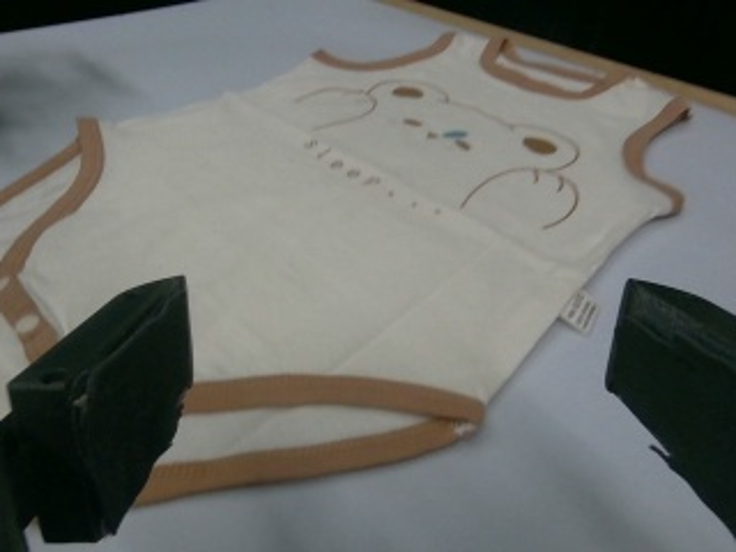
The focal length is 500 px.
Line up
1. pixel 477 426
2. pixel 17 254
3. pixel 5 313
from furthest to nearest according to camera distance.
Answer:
pixel 17 254, pixel 5 313, pixel 477 426

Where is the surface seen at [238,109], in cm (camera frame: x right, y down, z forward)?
(-9.1, -11.6, 34.5)

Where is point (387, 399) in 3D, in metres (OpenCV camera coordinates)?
(0.007, 0.043, 0.175)

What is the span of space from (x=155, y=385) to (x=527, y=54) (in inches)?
18.37

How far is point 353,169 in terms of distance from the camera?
0.289 m

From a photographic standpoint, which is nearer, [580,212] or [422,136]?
[580,212]

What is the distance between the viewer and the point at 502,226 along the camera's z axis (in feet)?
0.831

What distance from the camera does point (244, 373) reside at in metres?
0.181

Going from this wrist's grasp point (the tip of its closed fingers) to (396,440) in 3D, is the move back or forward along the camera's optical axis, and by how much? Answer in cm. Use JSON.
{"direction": "forward", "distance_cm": 5.1}

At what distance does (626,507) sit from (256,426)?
117mm

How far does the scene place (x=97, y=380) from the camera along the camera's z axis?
0.061m

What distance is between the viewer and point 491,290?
218 millimetres

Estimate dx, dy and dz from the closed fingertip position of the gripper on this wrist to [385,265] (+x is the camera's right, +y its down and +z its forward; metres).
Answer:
(0.003, -0.011, 0.115)

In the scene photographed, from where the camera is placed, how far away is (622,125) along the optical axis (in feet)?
1.137

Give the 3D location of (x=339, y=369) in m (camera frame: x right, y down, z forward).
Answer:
(-0.011, 0.034, 0.184)

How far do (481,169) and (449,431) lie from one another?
17.6 cm

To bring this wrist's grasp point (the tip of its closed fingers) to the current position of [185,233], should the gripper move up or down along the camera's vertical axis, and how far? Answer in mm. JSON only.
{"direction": "up", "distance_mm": 27}

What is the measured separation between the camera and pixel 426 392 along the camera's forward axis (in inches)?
6.99

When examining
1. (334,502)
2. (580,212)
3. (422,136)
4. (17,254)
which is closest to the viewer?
(334,502)

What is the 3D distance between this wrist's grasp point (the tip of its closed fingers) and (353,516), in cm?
7.2

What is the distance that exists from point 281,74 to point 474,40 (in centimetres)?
18.4

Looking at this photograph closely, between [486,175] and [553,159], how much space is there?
5.0 centimetres

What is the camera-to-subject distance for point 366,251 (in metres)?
0.235

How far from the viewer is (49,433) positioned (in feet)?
0.192

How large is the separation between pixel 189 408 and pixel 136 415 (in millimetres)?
104

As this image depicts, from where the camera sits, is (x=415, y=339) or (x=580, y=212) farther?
(x=580, y=212)
